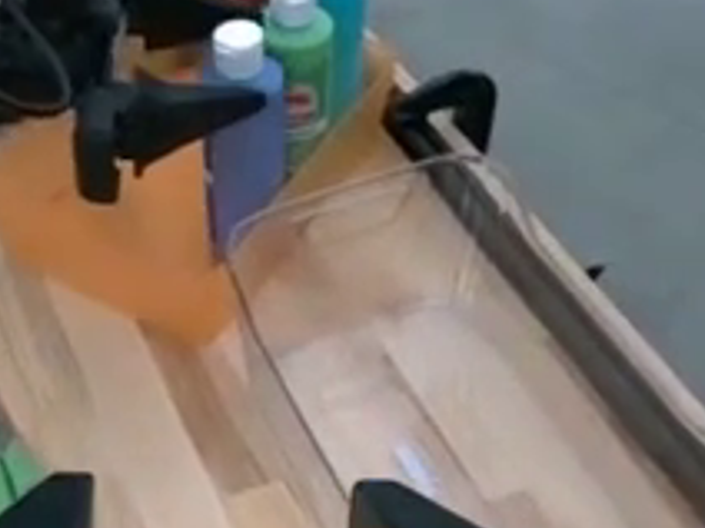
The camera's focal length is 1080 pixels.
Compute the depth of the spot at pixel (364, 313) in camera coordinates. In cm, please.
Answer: 69.3 cm
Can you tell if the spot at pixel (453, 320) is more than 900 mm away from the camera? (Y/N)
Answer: N
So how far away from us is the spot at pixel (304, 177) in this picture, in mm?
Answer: 706 mm
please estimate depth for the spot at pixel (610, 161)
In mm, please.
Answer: 2133 mm
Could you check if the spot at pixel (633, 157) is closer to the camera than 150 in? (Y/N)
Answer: Y
